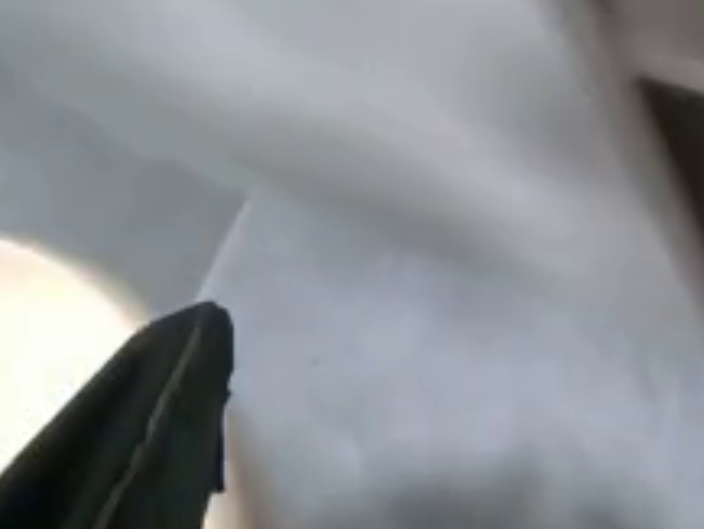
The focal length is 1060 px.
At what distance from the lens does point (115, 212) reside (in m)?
0.786

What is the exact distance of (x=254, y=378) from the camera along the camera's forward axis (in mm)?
814

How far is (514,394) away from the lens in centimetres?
71.7

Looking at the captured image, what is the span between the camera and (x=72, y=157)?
0.750 metres

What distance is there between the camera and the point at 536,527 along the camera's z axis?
685 mm

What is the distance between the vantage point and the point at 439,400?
0.741 meters

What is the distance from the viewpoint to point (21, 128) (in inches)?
28.14

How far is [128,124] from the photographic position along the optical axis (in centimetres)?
71.9

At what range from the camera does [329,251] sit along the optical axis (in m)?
0.814
